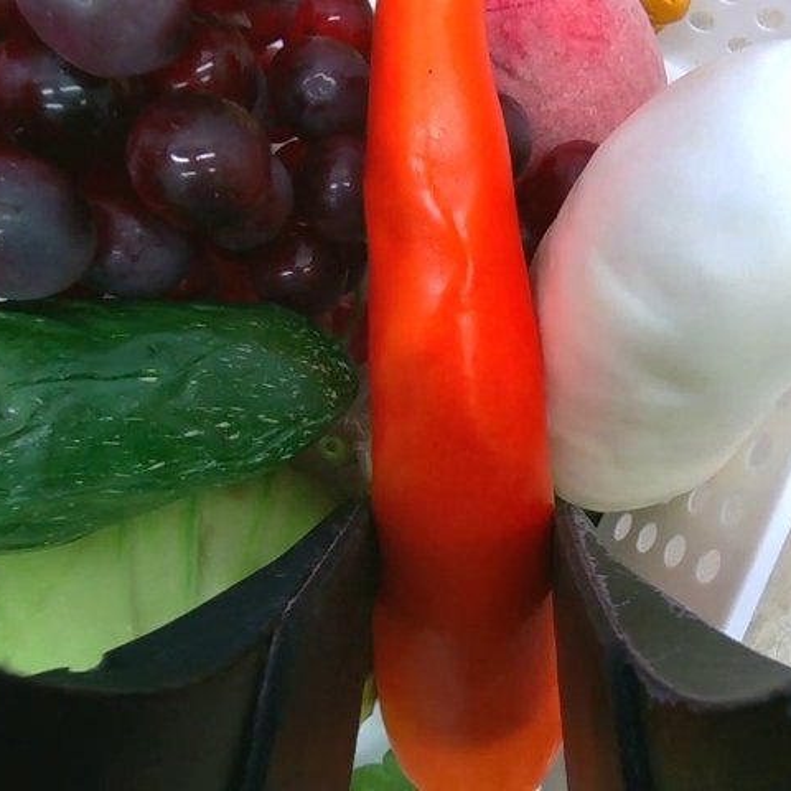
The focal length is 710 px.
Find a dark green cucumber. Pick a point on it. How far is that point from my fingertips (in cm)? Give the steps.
Where the fingertips would meet: at (466, 516), depth: about 14.8 cm
Dark green cucumber: at (10, 424), depth: about 10.0 cm
Ahead = object depth - fingertip depth = 10.0 - 14.8 = -4.8 cm
Right of the fingertips: about -6.3 cm
Down from the fingertips: about -2.1 cm
Total distance = sqrt(ahead^2 + right^2 + down^2) = sqrt((-4.8)^2 + (-6.3)^2 + (-2.1)^2) = 8.2 cm
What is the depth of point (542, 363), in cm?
13.3
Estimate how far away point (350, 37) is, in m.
0.14
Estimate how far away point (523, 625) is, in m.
0.13
